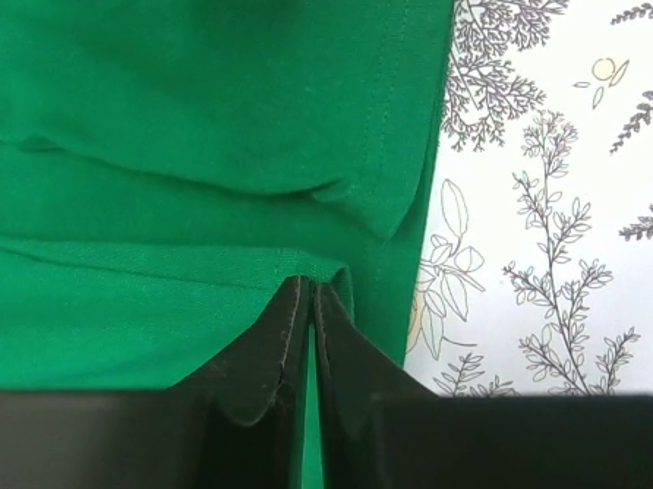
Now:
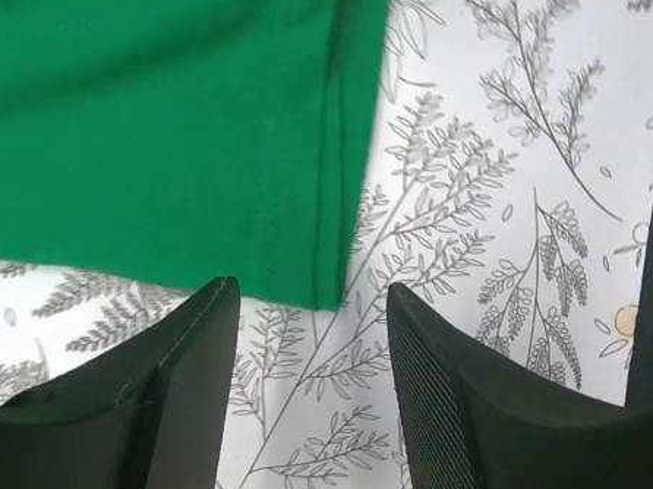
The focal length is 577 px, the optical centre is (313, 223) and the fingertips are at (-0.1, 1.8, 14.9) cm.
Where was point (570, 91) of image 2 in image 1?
[606, 357]
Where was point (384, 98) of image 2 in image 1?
[428, 355]
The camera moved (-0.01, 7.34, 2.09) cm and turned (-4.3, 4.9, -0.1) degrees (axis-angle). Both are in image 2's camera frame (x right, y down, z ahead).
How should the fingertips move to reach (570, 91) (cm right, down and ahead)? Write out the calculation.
In image 1: (606, 357)
Lens distortion: small
Corrected for the turn = (606, 357) rotated by (4.3, -4.9, 0.1) degrees = (543, 308)
Disparity in y = 308 − 91 = 217 px
Pixels from centre = 308 − 223 = 85 px
Depth = (focal length × move down − pixels from centre × move ahead) / disparity = (577 × 7.34 − 85 × 2.09) / 217 = (4235.18 − 177.65) / 217 = 4057.53 / 217 = 18.7 cm
Right of the camera = (x − centre x) × depth / focal length = (570 − 313) × 18.7 / 577 = 8.3 cm
Down from the camera = (y − centre y) × depth / focal length = (91 − 223) × 18.7 / 577 = -4.3 cm
From the fingertips = (right, down, depth) − fingertips = (8.3, -4.3, 18.7) − (-0.1, 1.8, 14.9) = (8.4, -6.1, 3.8) cm
Would closing now pinch that exact spot? no
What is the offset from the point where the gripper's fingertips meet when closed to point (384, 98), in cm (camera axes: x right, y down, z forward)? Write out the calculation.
In image 1: (428, 355)
Lens distortion: small
Corrected for the turn = (428, 355) rotated by (4.3, -4.9, 0.1) degrees = (376, 309)
Disparity in y = 309 − 98 = 211 px
Pixels from centre = 309 − 223 = 86 px
Depth = (focal length × move down − pixels from centre × move ahead) / disparity = (577 × 7.34 − 86 × 2.09) / 211 = (4235.18 − 179.74) / 211 = 4055.44 / 211 = 19.2 cm
Right of the camera = (x − centre x) × depth / focal length = (384 − 313) × 19.2 / 577 = 2.4 cm
Down from the camera = (y − centre y) × depth / focal length = (98 − 223) × 19.2 / 577 = -4.2 cm
From the fingertips = (right, down, depth) − fingertips = (2.4, -4.2, 19.2) − (-0.1, 1.8, 14.9) = (2.5, -6.0, 4.3) cm
Would closing now pinch that exact spot? no
